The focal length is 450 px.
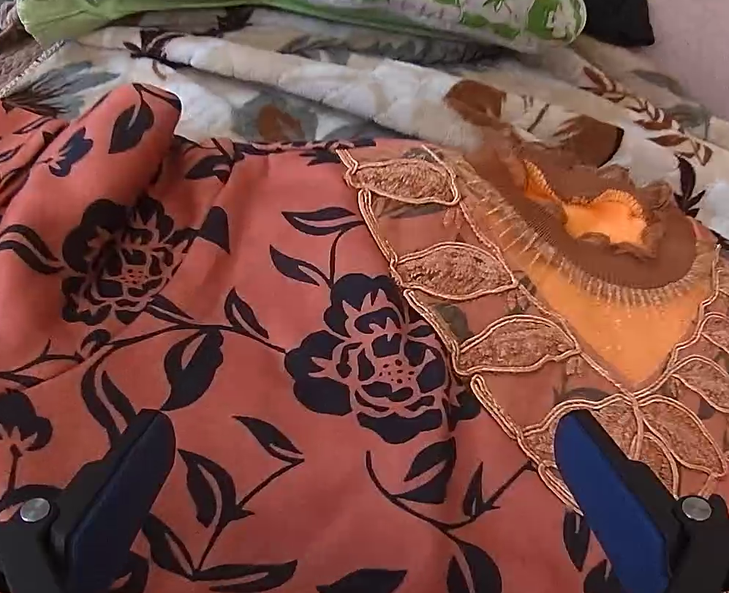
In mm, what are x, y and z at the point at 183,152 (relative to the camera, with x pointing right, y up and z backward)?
(-92, 73, -207)

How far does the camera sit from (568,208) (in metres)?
0.223

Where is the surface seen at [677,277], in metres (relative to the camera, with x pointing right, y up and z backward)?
(0.175, 0.009, -0.207)

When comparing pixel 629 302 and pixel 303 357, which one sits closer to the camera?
pixel 303 357

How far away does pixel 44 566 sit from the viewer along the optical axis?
0.049 m

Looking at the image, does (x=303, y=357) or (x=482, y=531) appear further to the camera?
(x=303, y=357)

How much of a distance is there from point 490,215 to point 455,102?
9.7 centimetres

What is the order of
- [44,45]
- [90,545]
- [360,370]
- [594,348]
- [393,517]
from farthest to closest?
[44,45], [594,348], [360,370], [393,517], [90,545]

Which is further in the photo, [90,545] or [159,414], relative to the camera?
[159,414]

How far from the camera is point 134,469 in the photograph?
0.083 metres

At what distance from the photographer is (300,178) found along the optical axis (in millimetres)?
206

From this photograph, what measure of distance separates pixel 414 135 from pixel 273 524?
0.717 ft

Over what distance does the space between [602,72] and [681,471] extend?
0.366 metres

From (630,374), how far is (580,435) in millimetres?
103

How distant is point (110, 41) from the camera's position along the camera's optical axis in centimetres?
30.4

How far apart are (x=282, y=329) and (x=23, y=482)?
10.8 cm

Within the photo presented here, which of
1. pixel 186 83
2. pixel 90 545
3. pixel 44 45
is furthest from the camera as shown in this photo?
pixel 44 45

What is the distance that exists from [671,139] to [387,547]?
39.3cm

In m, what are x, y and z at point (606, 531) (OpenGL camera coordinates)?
(0.052, -0.051, -0.076)

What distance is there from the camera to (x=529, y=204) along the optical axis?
215 millimetres

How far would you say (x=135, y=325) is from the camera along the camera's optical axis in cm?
14.9

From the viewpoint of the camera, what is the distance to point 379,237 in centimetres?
19.2

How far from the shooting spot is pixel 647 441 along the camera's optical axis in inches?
6.02
